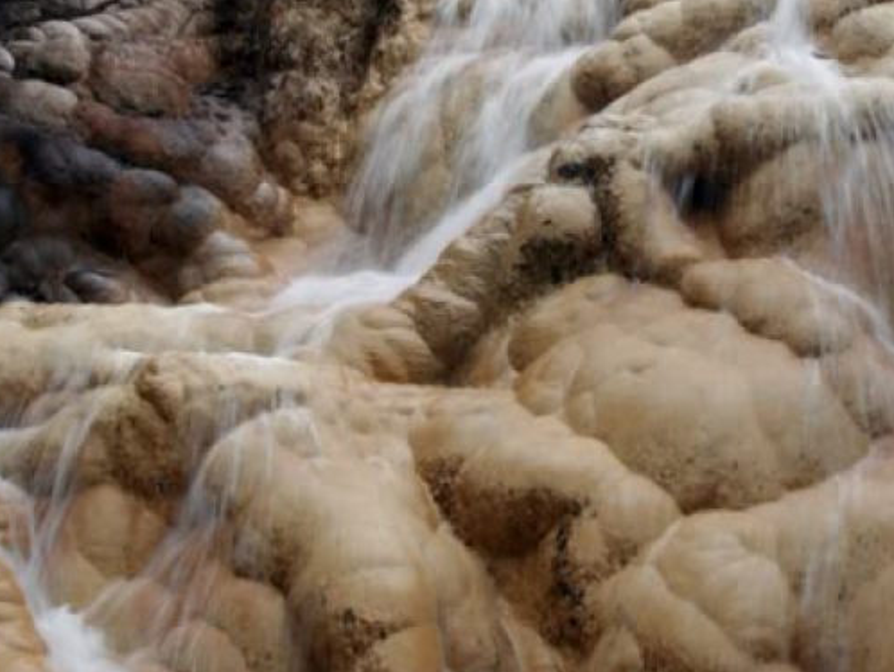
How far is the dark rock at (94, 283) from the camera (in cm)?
676.2
